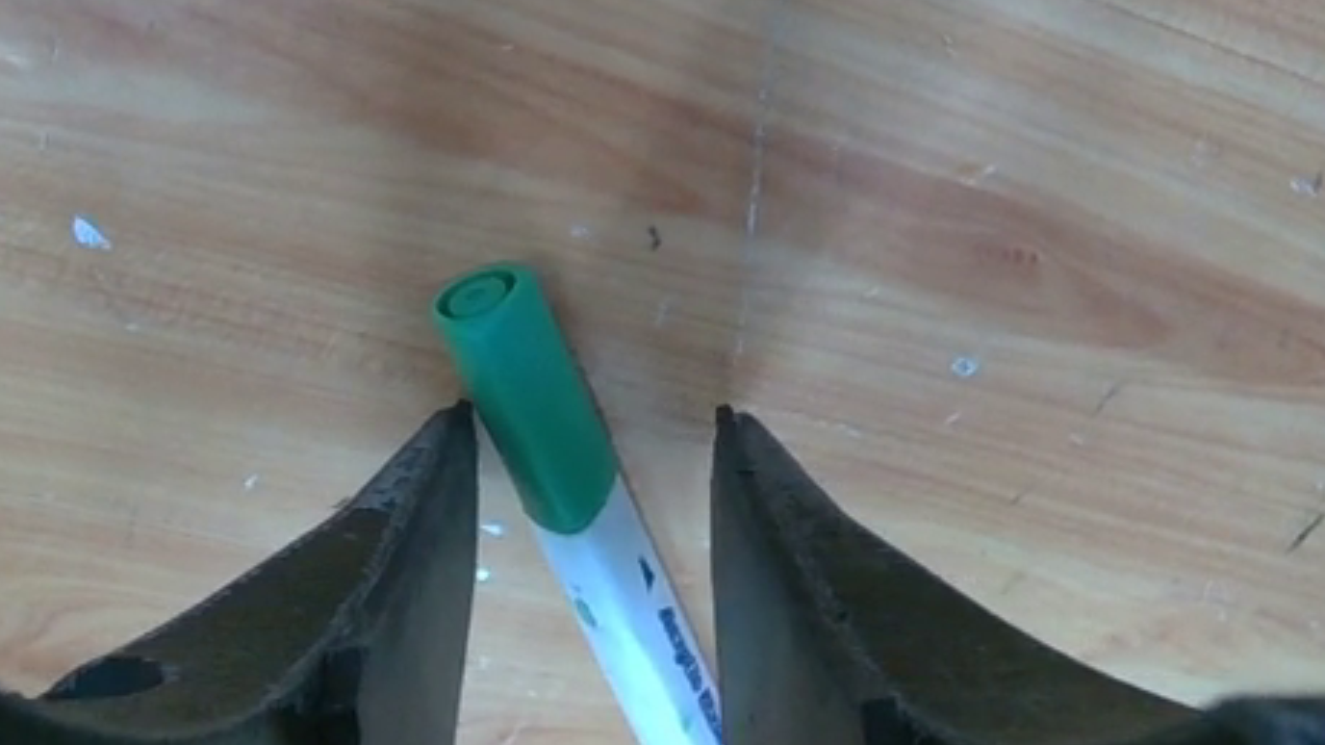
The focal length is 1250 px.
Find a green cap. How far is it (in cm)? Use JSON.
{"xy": [523, 394], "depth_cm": 14.2}
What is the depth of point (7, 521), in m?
0.151
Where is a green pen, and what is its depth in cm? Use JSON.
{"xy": [650, 674], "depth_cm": 16.3}
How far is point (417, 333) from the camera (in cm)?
14.4
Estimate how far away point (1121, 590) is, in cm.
17.9
